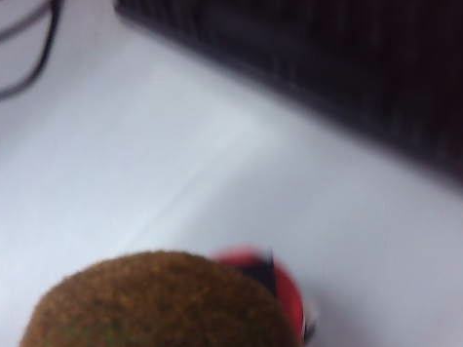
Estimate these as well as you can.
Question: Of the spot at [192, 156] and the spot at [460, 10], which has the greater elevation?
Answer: the spot at [460, 10]

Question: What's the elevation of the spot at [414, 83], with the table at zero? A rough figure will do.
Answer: 41mm

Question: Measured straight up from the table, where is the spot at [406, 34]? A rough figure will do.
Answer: 43mm

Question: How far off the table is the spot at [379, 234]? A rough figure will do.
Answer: 0mm

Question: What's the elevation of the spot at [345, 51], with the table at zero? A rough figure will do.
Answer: 40mm

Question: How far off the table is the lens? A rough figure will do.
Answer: 239mm

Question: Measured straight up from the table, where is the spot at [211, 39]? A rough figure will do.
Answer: 26mm

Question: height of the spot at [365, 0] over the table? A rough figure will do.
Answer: 43mm

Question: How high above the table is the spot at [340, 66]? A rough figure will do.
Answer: 38mm

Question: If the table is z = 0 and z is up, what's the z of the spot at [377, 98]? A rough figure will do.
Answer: 37mm

